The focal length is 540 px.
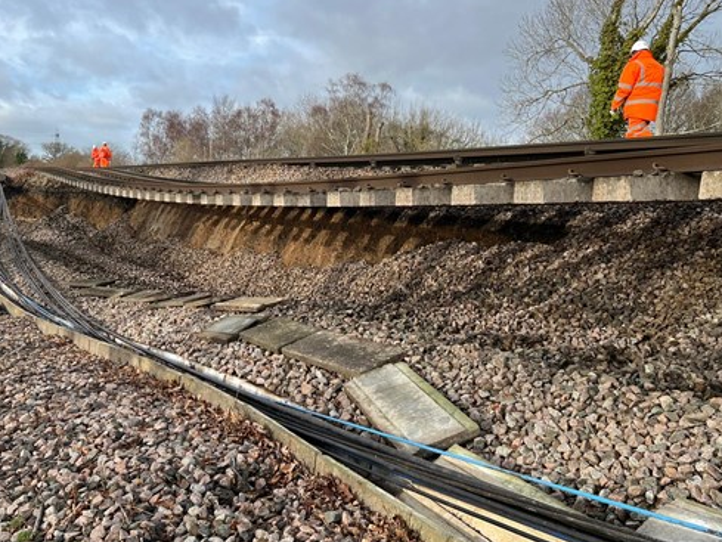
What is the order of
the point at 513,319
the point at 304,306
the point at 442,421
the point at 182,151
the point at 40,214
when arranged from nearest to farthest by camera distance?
the point at 442,421 < the point at 513,319 < the point at 304,306 < the point at 40,214 < the point at 182,151

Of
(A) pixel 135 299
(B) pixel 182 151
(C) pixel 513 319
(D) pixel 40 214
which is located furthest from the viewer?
(B) pixel 182 151

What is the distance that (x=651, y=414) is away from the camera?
14.5ft

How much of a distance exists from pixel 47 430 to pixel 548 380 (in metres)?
4.78

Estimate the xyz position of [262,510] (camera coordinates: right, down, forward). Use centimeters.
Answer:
(-70, 168, 376)

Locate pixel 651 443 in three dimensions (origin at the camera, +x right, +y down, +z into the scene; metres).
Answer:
(2.21, 1.32, 4.15)

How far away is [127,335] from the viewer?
27.8 ft

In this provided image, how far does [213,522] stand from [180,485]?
54cm

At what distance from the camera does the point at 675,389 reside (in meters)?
4.79

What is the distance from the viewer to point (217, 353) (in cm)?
703

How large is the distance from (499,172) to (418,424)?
349cm

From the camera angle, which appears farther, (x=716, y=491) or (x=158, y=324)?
(x=158, y=324)

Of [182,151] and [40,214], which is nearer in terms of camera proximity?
[40,214]

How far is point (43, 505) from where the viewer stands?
3.83 metres

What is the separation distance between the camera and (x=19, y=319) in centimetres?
1013

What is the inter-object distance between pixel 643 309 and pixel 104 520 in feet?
18.3

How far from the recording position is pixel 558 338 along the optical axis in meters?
6.12

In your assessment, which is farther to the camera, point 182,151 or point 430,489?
point 182,151

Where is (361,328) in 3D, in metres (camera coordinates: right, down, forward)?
(0.00, 0.76, 7.08)

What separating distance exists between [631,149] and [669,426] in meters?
3.85

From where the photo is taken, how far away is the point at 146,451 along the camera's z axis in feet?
14.9

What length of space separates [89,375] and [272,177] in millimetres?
9263

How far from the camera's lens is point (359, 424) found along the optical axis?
5.09 metres
